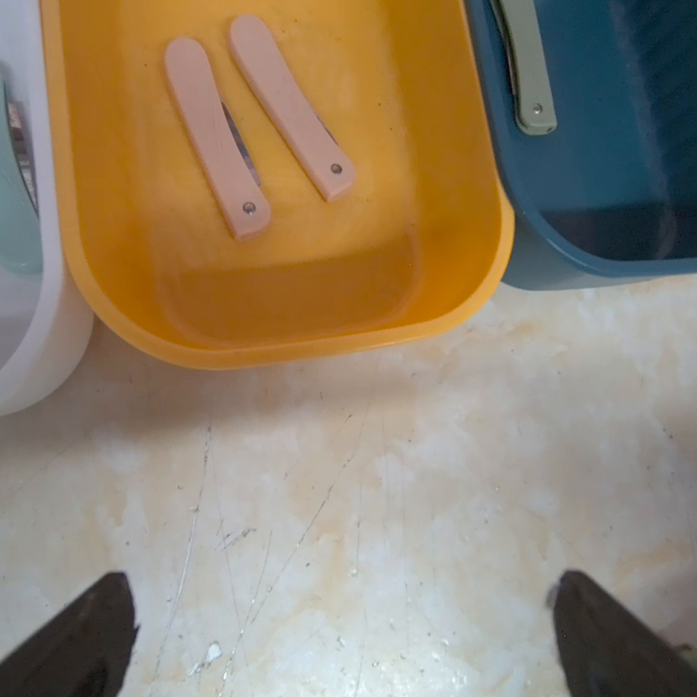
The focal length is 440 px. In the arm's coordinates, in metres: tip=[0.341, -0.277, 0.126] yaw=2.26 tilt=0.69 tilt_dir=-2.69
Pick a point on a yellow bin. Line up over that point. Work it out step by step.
Yellow bin: at (371, 271)
Where the gripper would land: (290, 514)
Gap right in the image ≈ 0.038 m
Gap up in the image ≈ 0.111 m
Image right, in the arm's axes = (cos(yaw), sin(yaw)) = (cos(2.26), sin(2.26)) = (-0.636, 0.772)
Image up, in the arm's axes = (-sin(yaw), cos(yaw)) = (-0.772, -0.636)
Move = gap right × image right + gap up × image up = 0.038 × (-0.636, 0.772) + 0.111 × (-0.772, -0.636) = (-0.110, -0.041) m
Goal = tip + move = (0.341, -0.277) + (-0.110, -0.041) = (0.231, -0.318) m
Distance to move = √((-0.110)² + (-0.041)²) = 0.117 m
Lined up before the move (within 0.02 m)? 0.117 ≥ 0.02, so no
